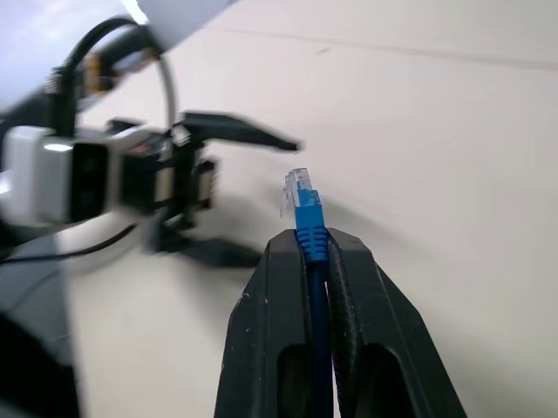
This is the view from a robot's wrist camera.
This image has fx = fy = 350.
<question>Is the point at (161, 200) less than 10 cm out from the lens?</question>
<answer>No.</answer>
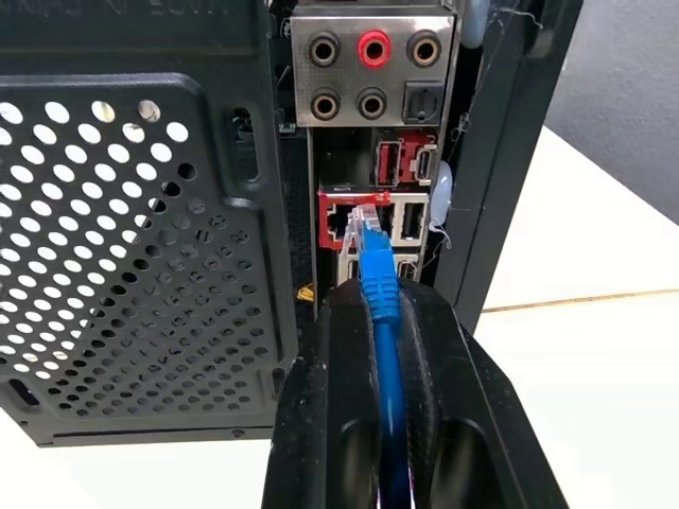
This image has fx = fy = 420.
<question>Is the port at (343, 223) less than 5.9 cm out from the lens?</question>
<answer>No.</answer>
